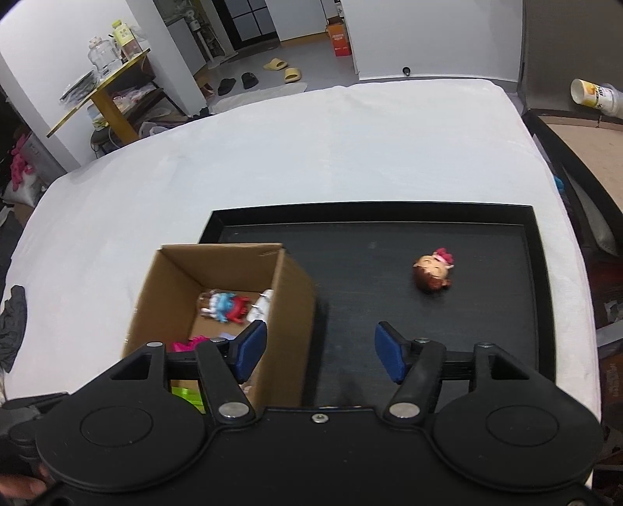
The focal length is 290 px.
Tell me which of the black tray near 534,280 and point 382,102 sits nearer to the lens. The black tray near 534,280
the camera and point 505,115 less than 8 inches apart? Nope
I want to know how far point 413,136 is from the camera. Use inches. 16.0 inches
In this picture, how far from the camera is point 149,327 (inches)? 9.7 inches
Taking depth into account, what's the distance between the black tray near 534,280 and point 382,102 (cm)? 40.4 centimeters
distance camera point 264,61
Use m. 1.971 meters
